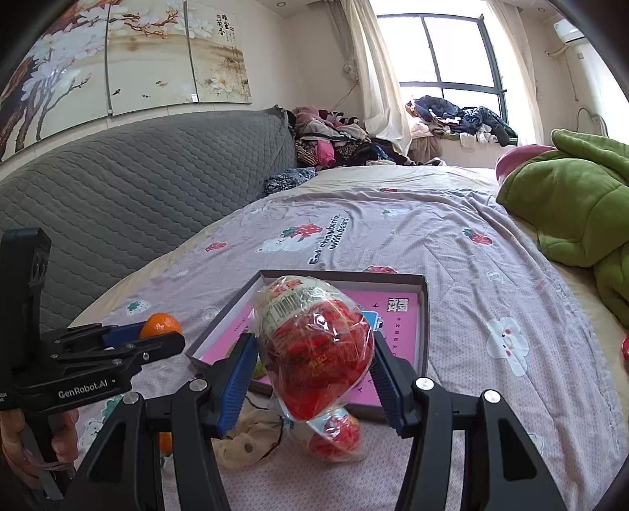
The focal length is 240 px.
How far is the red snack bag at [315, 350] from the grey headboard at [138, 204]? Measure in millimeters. 915 millimeters
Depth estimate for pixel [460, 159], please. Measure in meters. 2.035 meters
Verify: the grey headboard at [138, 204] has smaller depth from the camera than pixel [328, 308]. no
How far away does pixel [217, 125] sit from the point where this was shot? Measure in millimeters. 1044 millimeters
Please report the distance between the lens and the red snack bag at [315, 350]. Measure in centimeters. 9.1 centimeters
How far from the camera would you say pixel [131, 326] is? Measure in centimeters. 16.4 centimeters
